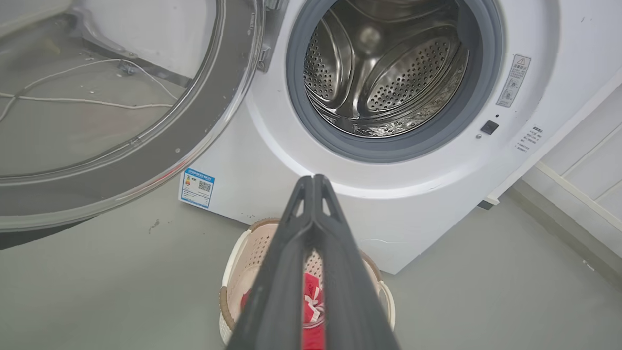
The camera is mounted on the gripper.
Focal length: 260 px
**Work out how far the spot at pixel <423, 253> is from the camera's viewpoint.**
It's about 85.7 centimeters away.

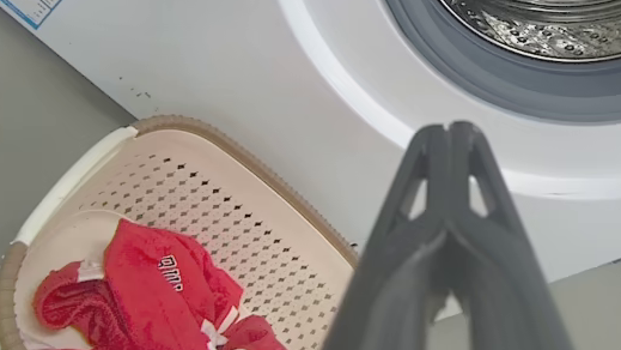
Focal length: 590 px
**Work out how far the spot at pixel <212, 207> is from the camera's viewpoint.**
It's about 59.4 centimeters away.

